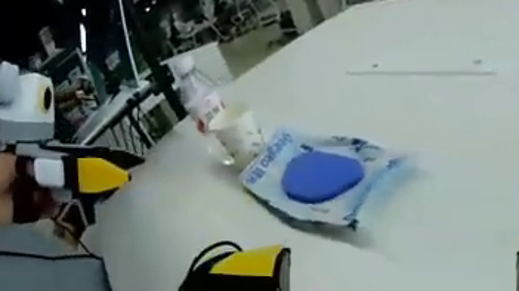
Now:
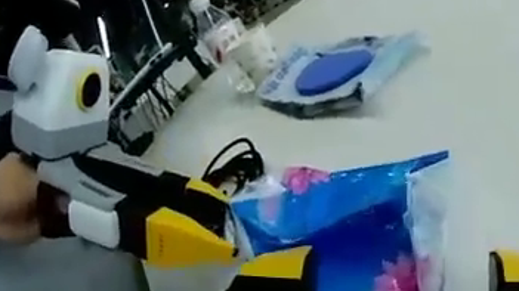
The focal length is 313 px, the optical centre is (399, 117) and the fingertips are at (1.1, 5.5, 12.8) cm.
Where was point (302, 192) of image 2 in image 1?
out of view
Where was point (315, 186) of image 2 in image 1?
out of view
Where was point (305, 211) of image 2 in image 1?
out of view
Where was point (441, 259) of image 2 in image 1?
out of view
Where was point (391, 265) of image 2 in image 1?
out of view
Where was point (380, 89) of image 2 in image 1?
[373, 215]
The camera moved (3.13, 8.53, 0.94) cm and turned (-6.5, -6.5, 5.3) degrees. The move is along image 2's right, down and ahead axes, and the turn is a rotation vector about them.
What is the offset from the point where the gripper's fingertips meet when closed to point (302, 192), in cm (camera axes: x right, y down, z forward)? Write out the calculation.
Same point in image 1: out of view, so can't triangulate
Depth ≈ 19.1 cm
Right of the camera ≈ -6.3 cm
Down from the camera ≈ 4.9 cm
From the fingertips = (right, down, depth) − fingertips = (-6.3, 4.9, 19.1) − (1.1, 5.5, 12.8) = (-7.4, -0.6, 6.3) cm
Between the fingers? no
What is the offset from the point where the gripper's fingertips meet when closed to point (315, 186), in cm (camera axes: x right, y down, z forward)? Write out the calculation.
Same point in image 1: out of view, so can't triangulate
Depth ≈ 19.5 cm
Right of the camera ≈ -5.5 cm
Down from the camera ≈ 4.5 cm
From the fingertips = (right, down, depth) − fingertips = (-5.5, 4.5, 19.5) − (1.1, 5.5, 12.8) = (-6.6, -1.0, 6.7) cm
Between the fingers? no
